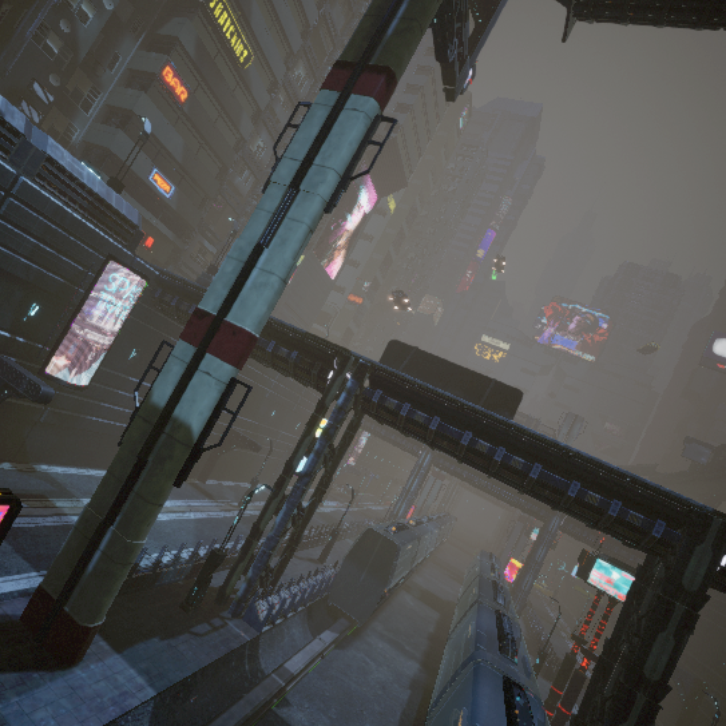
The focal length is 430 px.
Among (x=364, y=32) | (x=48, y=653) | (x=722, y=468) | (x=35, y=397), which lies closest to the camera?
(x=48, y=653)

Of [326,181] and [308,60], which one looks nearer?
[326,181]

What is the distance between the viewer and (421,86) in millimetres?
58566

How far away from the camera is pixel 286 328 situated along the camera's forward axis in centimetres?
2098

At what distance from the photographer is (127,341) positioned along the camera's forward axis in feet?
77.2

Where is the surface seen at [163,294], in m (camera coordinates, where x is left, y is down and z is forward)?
(10.94, -3.65, 23.09)

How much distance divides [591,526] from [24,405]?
25.2 m

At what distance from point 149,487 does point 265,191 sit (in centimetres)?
938

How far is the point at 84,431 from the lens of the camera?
75.8 feet

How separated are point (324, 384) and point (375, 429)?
30402mm

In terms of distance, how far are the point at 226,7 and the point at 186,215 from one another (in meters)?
14.6

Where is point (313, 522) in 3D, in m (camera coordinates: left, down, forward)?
(4.78, 15.17, 39.41)

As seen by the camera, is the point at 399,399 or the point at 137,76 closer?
the point at 399,399

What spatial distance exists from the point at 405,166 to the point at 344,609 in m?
58.1

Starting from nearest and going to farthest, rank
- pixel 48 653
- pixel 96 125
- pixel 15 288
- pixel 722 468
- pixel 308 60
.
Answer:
1. pixel 48 653
2. pixel 15 288
3. pixel 96 125
4. pixel 308 60
5. pixel 722 468

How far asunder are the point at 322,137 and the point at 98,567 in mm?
13874

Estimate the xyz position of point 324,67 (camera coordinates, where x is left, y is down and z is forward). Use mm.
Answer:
(4113, -29745, 45230)

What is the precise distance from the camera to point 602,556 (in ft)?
77.5

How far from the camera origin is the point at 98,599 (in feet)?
35.1

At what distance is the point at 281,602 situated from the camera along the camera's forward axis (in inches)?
710

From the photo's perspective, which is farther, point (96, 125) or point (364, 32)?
point (96, 125)

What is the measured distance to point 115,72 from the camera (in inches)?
1170

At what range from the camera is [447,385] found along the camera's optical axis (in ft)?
76.2
